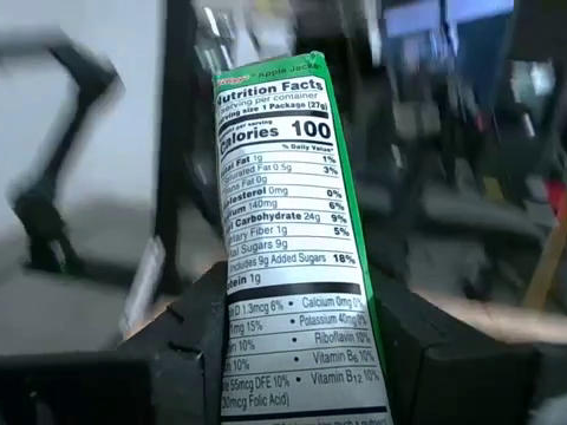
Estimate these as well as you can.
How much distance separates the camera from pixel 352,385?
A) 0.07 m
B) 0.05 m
A
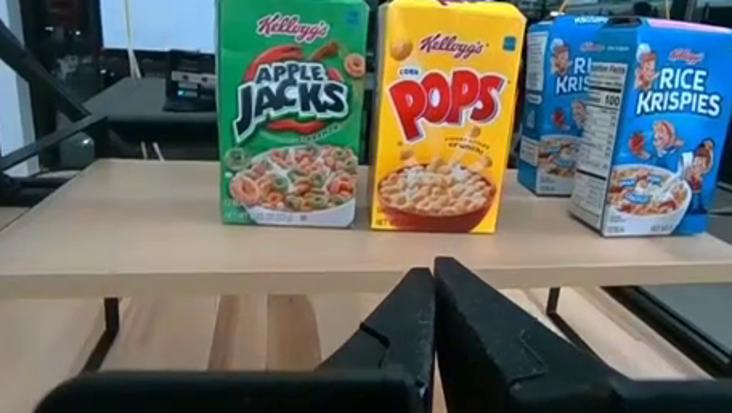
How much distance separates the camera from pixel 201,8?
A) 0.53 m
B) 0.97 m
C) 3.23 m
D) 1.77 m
C
